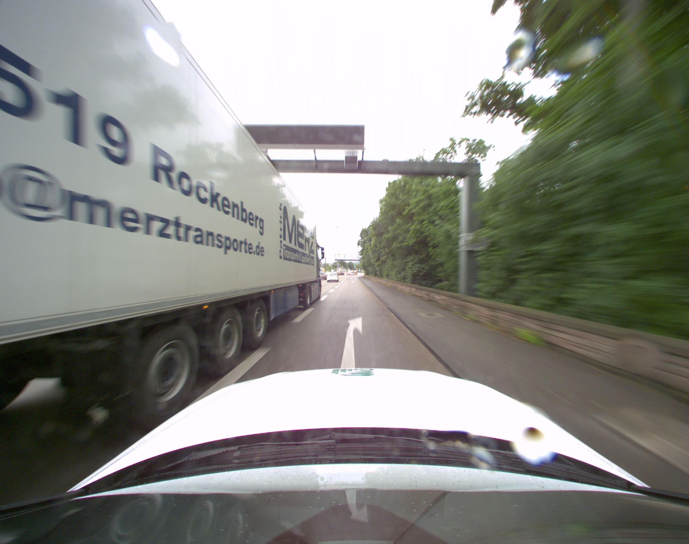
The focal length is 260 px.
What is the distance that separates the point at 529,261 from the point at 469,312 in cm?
221

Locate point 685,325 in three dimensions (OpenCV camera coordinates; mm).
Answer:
(4332, 697, 3326)

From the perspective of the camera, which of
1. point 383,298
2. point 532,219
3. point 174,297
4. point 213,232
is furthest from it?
point 383,298

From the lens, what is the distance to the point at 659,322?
358 cm

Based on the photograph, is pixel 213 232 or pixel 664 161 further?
pixel 664 161

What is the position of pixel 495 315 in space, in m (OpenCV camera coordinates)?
(3.58, 1.08, 6.31)

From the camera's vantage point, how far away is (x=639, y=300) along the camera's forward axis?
153 inches

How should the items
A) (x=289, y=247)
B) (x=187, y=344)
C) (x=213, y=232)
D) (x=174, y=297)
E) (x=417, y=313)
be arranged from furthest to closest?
(x=417, y=313) → (x=289, y=247) → (x=213, y=232) → (x=187, y=344) → (x=174, y=297)

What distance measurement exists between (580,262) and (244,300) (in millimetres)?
6132

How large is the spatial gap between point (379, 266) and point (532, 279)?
34179 millimetres

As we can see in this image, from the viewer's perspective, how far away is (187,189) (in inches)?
113

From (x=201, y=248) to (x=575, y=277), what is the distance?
6544 mm

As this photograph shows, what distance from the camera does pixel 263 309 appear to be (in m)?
5.59

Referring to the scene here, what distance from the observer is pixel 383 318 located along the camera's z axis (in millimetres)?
8466

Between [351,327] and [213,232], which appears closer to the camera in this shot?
[213,232]

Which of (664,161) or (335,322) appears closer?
(664,161)

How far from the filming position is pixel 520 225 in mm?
6393

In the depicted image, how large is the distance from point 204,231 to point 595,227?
19.0ft

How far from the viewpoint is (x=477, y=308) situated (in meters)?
7.30

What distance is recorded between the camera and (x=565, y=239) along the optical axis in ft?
17.5

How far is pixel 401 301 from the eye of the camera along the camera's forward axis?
1230cm

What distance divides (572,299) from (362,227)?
195ft

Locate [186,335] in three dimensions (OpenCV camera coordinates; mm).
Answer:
(-1852, 732, 2935)
